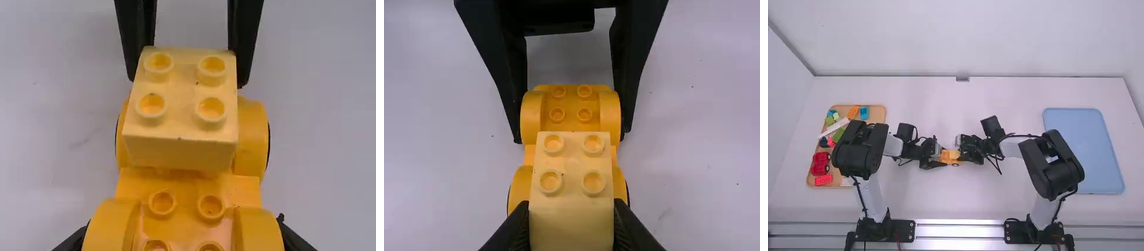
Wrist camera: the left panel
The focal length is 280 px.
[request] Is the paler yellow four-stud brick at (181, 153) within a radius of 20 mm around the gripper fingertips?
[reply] no
